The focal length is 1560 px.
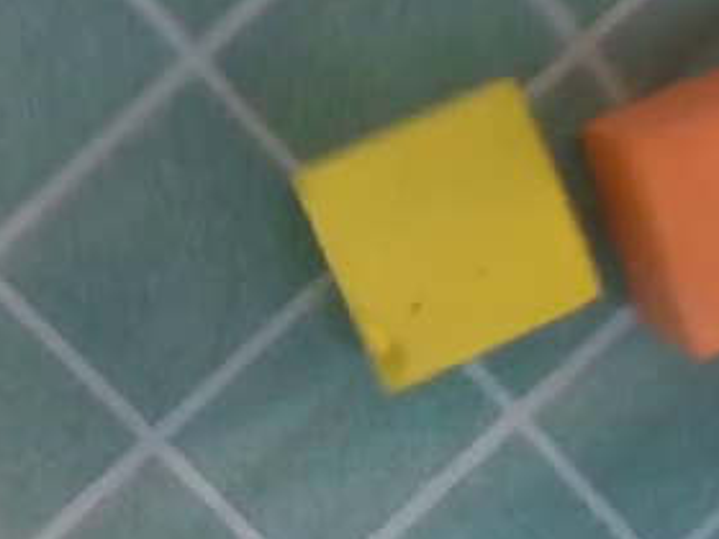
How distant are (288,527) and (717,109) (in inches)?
4.01

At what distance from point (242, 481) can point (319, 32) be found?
0.249 feet

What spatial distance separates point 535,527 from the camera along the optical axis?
0.893 ft

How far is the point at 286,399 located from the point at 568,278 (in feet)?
0.20

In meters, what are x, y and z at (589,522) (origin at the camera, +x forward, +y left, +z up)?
(0.273, -0.041, -0.045)

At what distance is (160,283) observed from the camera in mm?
261

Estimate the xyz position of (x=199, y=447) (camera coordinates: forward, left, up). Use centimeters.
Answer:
(26.5, 2.7, -3.0)

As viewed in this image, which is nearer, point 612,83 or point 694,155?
point 694,155

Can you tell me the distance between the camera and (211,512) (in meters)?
0.27

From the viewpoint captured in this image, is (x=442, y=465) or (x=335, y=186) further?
(x=442, y=465)

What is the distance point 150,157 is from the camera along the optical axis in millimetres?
258

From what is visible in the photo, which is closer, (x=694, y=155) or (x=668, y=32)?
(x=694, y=155)

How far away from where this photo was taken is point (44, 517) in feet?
0.87

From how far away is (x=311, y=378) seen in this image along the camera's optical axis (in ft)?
0.87

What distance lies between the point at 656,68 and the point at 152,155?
0.08 m

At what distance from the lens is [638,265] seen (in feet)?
0.82

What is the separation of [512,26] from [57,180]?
3.04 inches

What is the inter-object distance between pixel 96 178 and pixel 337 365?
49 mm

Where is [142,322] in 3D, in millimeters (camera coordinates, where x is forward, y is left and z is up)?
(261, 36, -9)

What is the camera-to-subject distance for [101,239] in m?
0.26

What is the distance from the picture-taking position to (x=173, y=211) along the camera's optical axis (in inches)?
10.21
